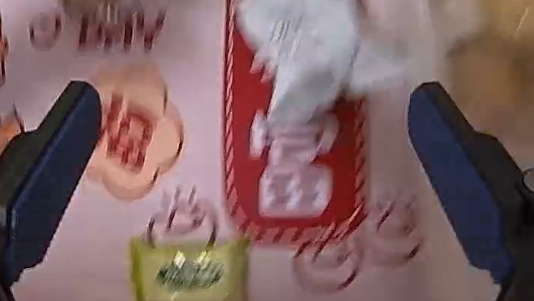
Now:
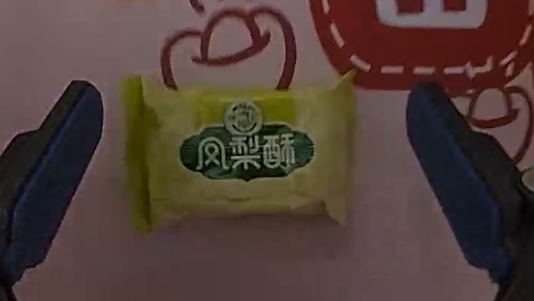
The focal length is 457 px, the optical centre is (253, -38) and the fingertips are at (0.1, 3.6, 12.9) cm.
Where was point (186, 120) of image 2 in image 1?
[159, 262]
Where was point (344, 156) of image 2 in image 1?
[242, 281]
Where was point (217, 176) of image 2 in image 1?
[174, 289]
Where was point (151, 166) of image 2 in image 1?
[143, 284]
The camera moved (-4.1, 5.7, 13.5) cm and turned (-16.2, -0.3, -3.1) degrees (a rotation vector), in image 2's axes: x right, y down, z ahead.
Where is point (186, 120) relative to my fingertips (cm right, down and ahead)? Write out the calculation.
Match in image 1: (159, 262)
Lens distortion: too large to triangulate
Depth by eye ≈ 12.7 cm
Right of the camera ≈ -2.0 cm
Down from the camera ≈ 4.6 cm
Offset = (right, down, depth) − fingertips = (-2.0, 4.6, 12.7) − (0.1, 3.6, 12.9) = (-2.1, 1.0, -0.2) cm
Between the fingers? maybe
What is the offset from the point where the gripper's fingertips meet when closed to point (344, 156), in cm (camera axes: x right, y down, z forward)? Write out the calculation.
Match in image 1: (242, 281)
Lens distortion: too large to triangulate
Depth by eye ≈ 12.7 cm
Right of the camera ≈ 2.7 cm
Down from the camera ≈ 5.8 cm
Offset = (right, down, depth) − fingertips = (2.7, 5.8, 12.7) − (0.1, 3.6, 12.9) = (2.6, 2.2, -0.2) cm
Between the fingers? no
